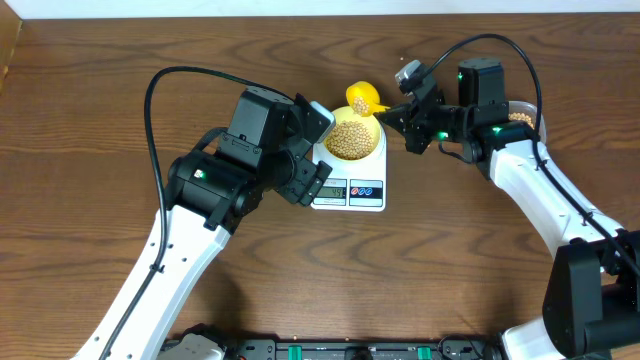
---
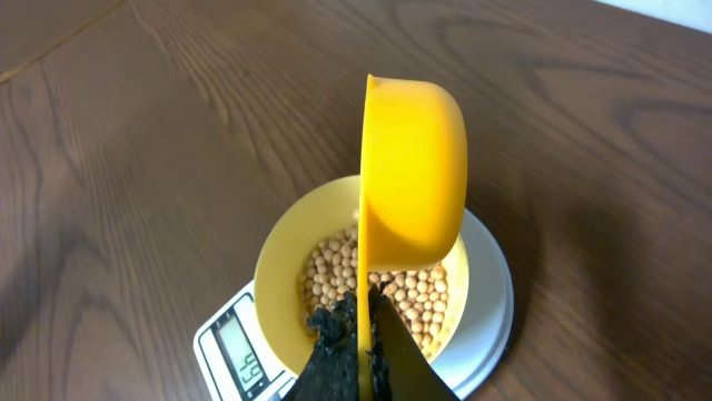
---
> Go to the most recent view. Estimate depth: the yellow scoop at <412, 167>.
about 10.0 centimetres
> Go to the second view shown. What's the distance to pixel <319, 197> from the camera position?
about 22.8 centimetres
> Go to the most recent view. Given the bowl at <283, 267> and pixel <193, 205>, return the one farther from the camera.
pixel <193, 205>
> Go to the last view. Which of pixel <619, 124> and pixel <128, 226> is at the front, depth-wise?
pixel <619, 124>
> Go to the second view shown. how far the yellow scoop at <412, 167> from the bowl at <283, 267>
about 15.0 centimetres
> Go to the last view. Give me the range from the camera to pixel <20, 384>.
about 32.1 centimetres
